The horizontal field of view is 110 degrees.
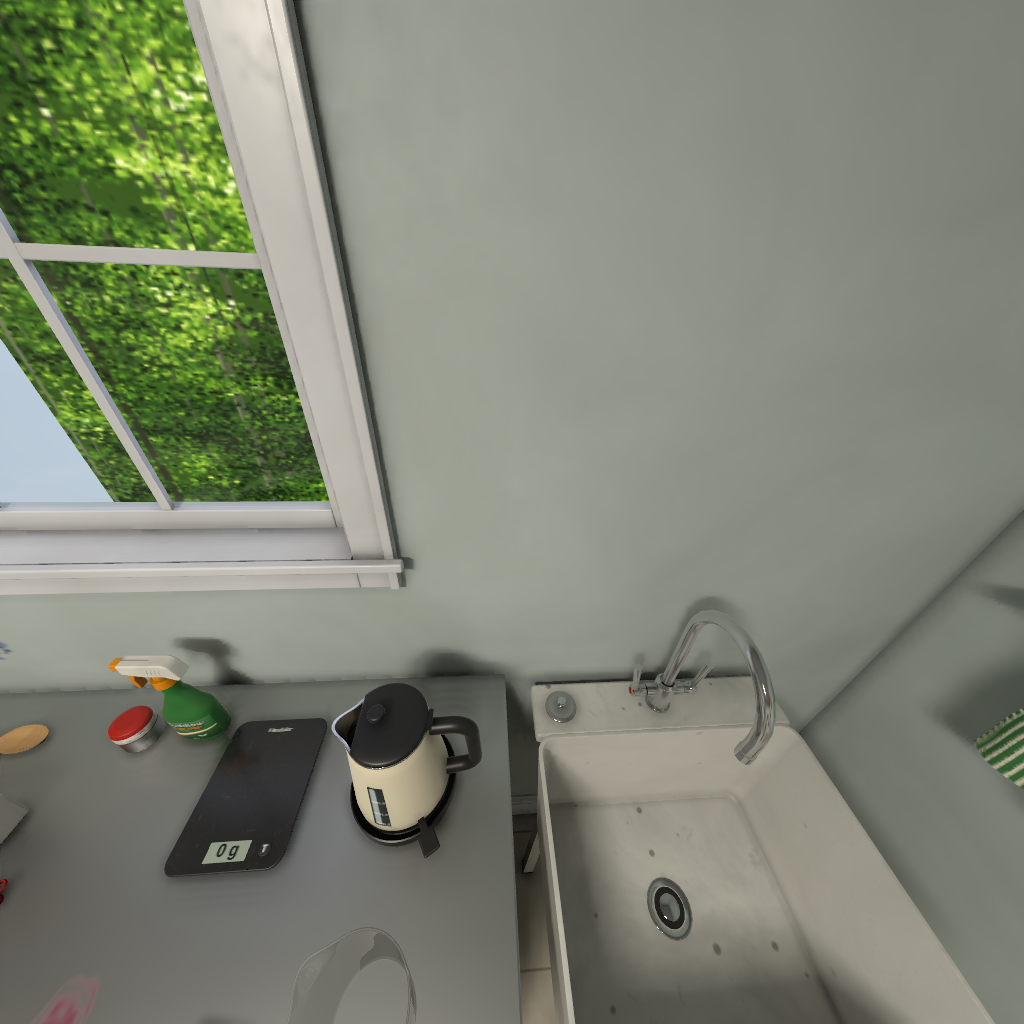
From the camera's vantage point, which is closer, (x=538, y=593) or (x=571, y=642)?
(x=538, y=593)

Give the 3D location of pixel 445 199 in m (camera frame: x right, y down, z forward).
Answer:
(-0.066, -0.311, 0.359)

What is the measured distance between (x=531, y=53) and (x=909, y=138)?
1.244 feet

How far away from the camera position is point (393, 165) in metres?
0.342

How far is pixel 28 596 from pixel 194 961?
618mm

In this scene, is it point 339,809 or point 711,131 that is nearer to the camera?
point 711,131

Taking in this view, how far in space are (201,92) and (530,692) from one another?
560.2 cm

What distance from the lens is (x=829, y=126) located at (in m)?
0.347

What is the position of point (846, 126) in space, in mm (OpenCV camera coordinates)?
(323, -372, 348)

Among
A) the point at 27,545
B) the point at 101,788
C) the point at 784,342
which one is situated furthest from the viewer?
the point at 101,788

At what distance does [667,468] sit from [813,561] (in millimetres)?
398

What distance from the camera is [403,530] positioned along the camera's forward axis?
584mm

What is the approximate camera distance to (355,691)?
78.3 centimetres

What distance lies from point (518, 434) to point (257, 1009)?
0.799m

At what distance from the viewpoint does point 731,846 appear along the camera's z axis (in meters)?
0.846

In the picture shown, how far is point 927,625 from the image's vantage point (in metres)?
0.787

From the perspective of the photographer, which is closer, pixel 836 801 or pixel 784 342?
pixel 784 342

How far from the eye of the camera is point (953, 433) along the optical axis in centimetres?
54.8

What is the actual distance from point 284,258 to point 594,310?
0.333 m

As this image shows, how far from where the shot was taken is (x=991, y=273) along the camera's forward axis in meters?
0.428

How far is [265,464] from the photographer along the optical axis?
528.2 centimetres

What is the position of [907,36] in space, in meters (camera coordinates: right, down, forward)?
(0.349, -0.419, 0.317)

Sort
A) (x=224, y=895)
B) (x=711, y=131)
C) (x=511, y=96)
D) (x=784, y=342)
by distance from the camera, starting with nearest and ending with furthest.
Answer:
(x=511, y=96), (x=711, y=131), (x=784, y=342), (x=224, y=895)
